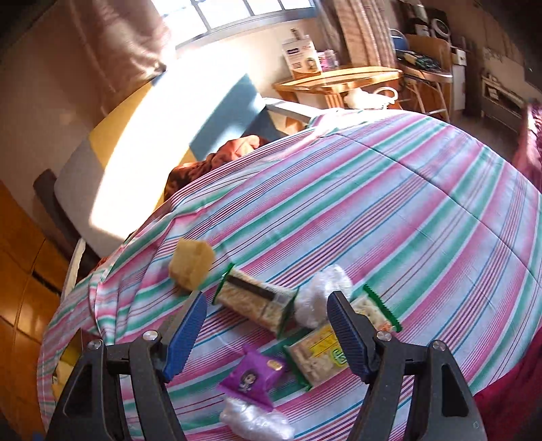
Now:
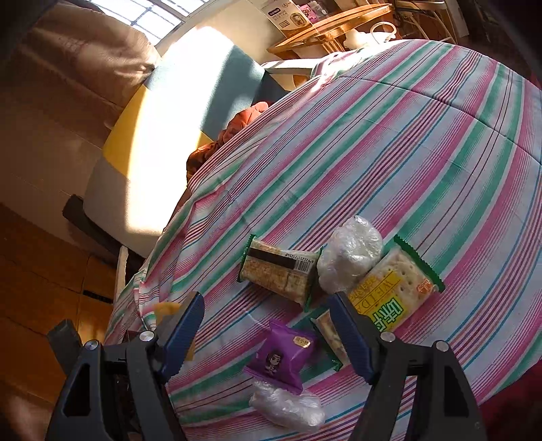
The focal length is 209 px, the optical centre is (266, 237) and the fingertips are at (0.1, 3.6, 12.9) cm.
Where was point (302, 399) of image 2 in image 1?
[273, 416]
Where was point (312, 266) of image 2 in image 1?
[289, 301]
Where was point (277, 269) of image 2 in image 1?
[256, 298]
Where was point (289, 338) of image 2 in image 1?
[263, 360]
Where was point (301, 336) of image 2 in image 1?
[274, 360]
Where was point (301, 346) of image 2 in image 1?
[274, 368]
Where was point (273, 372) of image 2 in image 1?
[247, 390]
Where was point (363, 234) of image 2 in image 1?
[339, 280]
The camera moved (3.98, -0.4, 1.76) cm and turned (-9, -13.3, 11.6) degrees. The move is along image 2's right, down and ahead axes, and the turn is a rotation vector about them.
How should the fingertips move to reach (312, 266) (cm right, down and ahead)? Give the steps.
Match in image 1: (289, 301)
Lens distortion: small
With the camera's turn undone = (289, 301) rotated by (9, 13.3, -11.6) degrees = (348, 258)
Shift in x = 348 − 312 = 36 px
Pixels from centre = 348 − 266 = 82 px
Depth = (focal length × move right − pixels from centre × move ahead) ÷ shift = (209 × 3.98 − 82 × 1.76) ÷ 36 = (831.82 − 144.32) ÷ 36 = 687.5 ÷ 36 = 19.1 cm
Right of the camera ≈ 4.3 cm
Down from the camera ≈ 2.8 cm
Offset = (right, down, depth) − fingertips = (4.3, 2.8, 19.1) − (0.1, 3.6, 12.9) = (4.2, -0.8, 6.2) cm
If I closed now, would that point be between the fingertips? no
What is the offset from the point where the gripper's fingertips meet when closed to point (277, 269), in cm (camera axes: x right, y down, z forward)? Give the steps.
Match in image 1: (256, 298)
Lens distortion: small
With the camera's turn undone = (256, 298) rotated by (9, 13.3, -11.6) degrees = (313, 261)
Shift in x = 313 − 277 = 36 px
Pixels from centre = 313 − 266 = 47 px
Depth = (focal length × move right − pixels from centre × move ahead) ÷ shift = (209 × 3.98 − 47 × 1.76) ÷ 36 = (831.82 − 82.72) ÷ 36 = 749.1 ÷ 36 = 20.8 cm
Right of the camera = (x − centre x) × depth ÷ focal length = (277 − 266) × 20.8 ÷ 209 = 1.1 cm
Down from the camera = (y − centre y) × depth ÷ focal length = (269 − 237) × 20.8 ÷ 209 = 3.2 cm
Offset = (right, down, depth) − fingertips = (1.1, 3.2, 20.8) − (0.1, 3.6, 12.9) = (1.0, -0.4, 7.9) cm
If I closed now, would that point be between the fingertips? no
